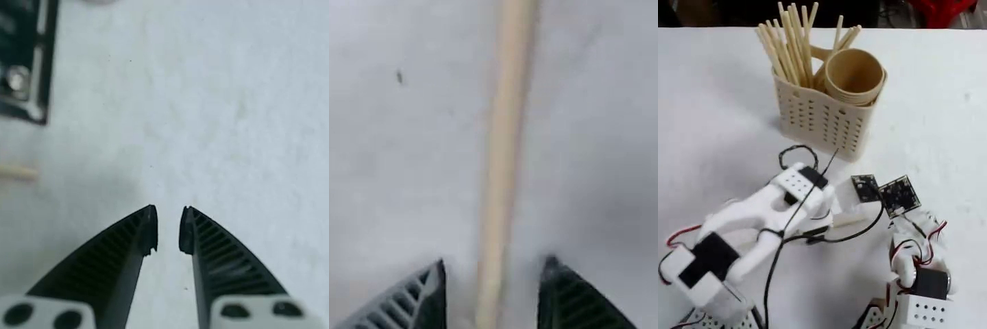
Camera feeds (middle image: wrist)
The distance between the camera and the spot at (644, 300) comes out to 5.1 inches.
The distance between the camera and the spot at (498, 74) comes out to 4.1 inches.
The distance between the camera and the chopstick near (507, 120) comes out to 4.2 inches.
